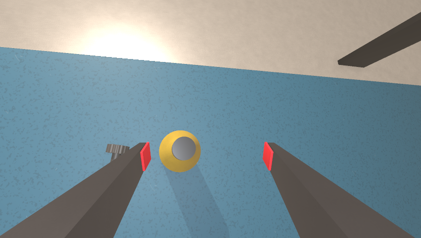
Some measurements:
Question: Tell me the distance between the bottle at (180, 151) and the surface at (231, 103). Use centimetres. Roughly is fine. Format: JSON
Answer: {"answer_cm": 25}

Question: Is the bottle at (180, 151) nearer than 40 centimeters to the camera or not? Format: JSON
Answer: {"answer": true}

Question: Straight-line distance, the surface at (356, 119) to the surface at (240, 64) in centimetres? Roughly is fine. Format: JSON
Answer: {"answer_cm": 84}

